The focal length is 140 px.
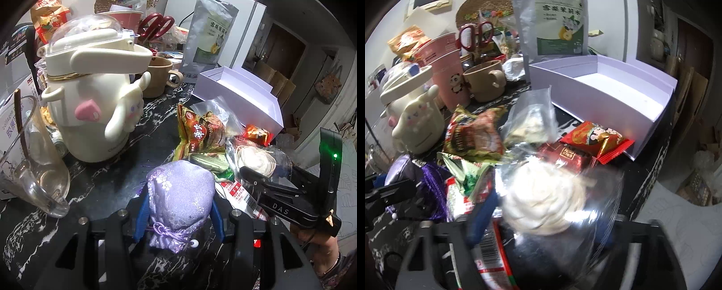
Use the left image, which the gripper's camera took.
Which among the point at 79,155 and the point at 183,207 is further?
the point at 79,155

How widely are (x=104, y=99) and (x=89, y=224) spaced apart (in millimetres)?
92

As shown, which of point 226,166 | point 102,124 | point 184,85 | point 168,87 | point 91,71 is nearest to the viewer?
point 91,71

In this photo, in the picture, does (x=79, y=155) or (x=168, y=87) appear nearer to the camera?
(x=79, y=155)

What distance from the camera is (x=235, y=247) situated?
0.165 feet

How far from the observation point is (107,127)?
9.4 centimetres

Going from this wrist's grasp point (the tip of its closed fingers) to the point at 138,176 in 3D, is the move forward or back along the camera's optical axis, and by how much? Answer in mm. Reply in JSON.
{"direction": "forward", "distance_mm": 33}

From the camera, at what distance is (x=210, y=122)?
172 millimetres

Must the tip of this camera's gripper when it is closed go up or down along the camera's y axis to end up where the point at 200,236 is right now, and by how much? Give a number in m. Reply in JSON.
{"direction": "down", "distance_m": 0.063}

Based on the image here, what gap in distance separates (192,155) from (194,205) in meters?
0.082

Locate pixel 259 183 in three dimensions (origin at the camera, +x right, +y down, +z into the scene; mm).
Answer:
(103, 41, 148)

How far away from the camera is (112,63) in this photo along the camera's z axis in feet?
0.245

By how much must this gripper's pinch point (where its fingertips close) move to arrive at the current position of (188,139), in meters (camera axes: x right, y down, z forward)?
(0.013, -0.048, 0.034)

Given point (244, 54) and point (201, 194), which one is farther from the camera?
point (244, 54)

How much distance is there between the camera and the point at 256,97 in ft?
1.304

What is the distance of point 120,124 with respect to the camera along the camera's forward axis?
0.333 ft

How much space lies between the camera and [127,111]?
0.111 meters

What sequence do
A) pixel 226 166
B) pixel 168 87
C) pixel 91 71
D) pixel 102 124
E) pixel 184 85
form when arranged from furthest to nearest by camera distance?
pixel 184 85 > pixel 168 87 > pixel 226 166 > pixel 102 124 > pixel 91 71

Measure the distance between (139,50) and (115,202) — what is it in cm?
17.3

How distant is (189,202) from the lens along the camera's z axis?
0.090 meters

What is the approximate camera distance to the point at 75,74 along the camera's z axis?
68mm

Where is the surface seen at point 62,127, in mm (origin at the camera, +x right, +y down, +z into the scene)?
(-111, -22, 95)

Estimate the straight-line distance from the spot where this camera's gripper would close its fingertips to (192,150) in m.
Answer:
0.051

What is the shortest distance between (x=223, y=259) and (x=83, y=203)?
176 mm

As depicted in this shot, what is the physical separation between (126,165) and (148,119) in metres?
0.095

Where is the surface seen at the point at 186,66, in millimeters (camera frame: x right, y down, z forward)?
(23, -218, 307)

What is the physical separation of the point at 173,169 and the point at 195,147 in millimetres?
65
